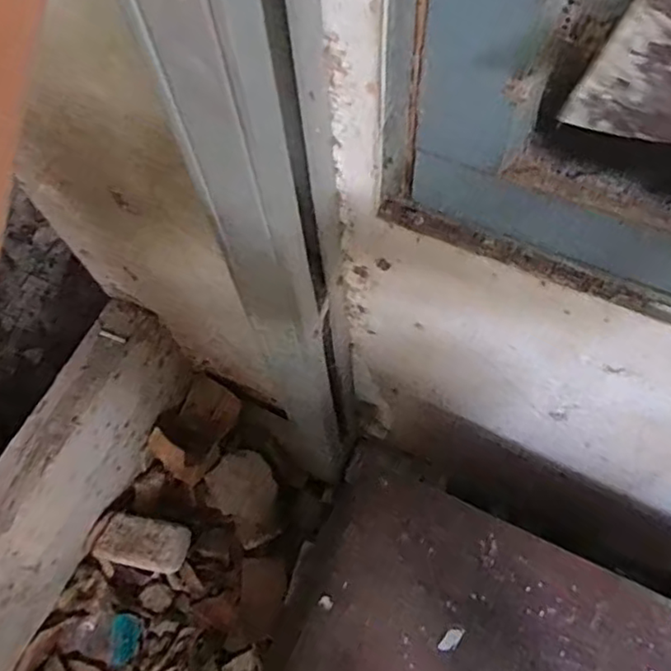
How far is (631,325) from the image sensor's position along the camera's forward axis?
1.992 ft

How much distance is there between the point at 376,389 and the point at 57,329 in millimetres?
1288

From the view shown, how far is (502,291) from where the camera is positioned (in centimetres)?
66.2

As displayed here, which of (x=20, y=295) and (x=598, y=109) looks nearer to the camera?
(x=598, y=109)

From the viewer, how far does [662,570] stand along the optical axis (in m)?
1.342

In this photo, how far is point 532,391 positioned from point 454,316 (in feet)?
0.576

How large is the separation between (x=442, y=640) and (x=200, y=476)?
0.834 m

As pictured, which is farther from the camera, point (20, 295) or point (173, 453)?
point (20, 295)

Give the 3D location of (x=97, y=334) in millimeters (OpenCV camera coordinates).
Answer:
(-487, -3, 1320)

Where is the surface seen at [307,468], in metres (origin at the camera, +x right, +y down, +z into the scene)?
(-0.067, 0.315, 1.523)

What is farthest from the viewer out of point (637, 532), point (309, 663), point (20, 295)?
point (20, 295)

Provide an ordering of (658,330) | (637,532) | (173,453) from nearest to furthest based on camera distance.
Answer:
(658,330) < (637,532) < (173,453)

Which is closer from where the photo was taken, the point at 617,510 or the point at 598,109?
the point at 598,109

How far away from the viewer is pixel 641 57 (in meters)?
0.358

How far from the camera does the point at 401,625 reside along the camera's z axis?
826 mm

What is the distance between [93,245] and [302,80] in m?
0.836

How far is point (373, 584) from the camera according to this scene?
2.750ft

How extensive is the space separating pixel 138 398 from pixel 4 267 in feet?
3.382

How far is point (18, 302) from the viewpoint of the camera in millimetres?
2068

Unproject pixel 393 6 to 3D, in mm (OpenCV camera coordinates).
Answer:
(40, -227, 444)

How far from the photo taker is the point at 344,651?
0.817 m

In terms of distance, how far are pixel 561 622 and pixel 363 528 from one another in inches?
11.09

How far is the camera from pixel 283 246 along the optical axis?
584 millimetres
